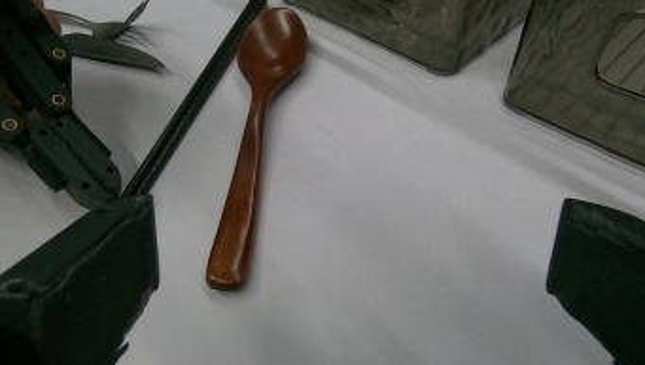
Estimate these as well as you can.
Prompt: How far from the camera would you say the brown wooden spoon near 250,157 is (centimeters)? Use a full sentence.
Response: In camera coordinates, the brown wooden spoon near 250,157 has a depth of 19 cm.

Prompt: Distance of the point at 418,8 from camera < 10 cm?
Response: no

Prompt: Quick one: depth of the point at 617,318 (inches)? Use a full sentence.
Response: The z-distance from the camera to the point at 617,318 is 3 in.

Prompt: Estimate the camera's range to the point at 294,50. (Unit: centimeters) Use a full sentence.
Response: In this image, the depth of the point at 294,50 is roughly 23 cm.

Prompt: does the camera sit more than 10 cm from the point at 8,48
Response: yes

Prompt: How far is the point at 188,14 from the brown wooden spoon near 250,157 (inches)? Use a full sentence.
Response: Measured in 3D, the distance from the point at 188,14 to the brown wooden spoon near 250,157 is 7 in.

